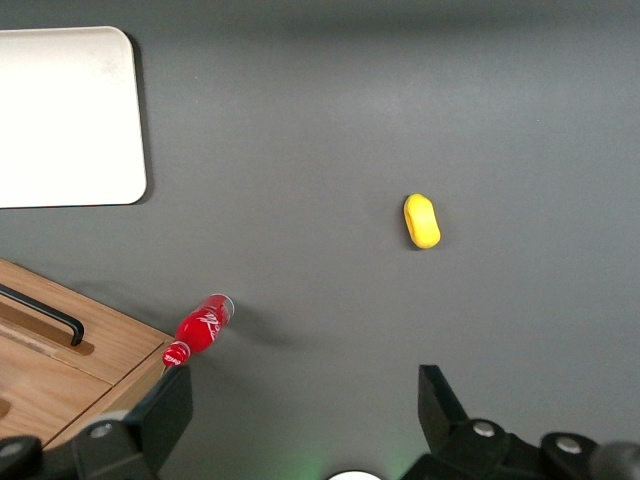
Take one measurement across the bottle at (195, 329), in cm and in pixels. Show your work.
Actual size ≈ 5.0 cm
Edge pixels: (185, 319), (210, 344)
Size in the image = √((210 − 185)² + (344 − 319)²) = 35 px
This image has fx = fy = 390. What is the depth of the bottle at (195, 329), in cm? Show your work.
Depth = focal length × actual size ÷ size in the image = 390 × 5.0 ÷ 35 = 55.7 cm
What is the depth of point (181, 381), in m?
0.130
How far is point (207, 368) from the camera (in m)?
0.670
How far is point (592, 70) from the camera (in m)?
0.584
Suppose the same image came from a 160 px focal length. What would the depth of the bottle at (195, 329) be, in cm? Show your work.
Depth = focal length × actual size ÷ size in the image = 160 × 5.0 ÷ 35 = 22.9 cm
